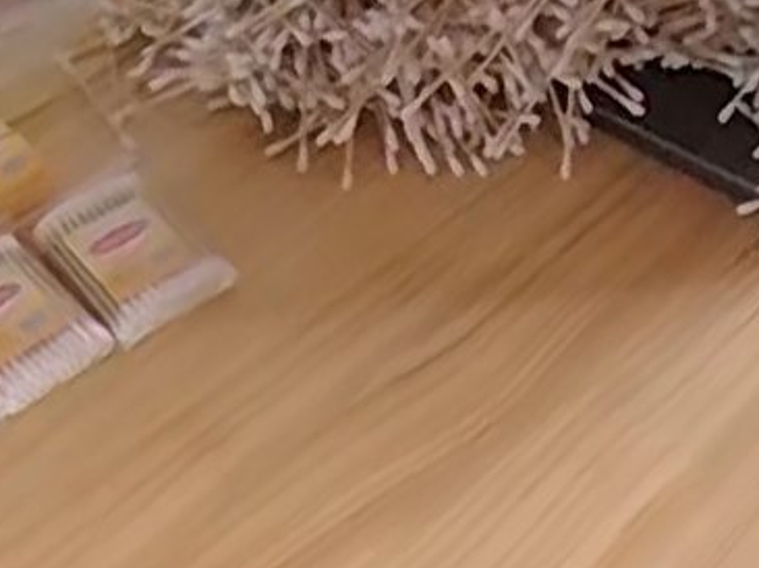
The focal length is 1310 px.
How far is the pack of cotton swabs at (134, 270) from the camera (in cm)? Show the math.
Edge pixels: (77, 190), (183, 313)
Physical size ≈ 6.9 cm
Size in the image = √((183 − 77)² + (313 − 190)²) = 162 px
Depth = focal length × physical size / size in the image = 1310 × 6.9 / 162 = 55.8 cm
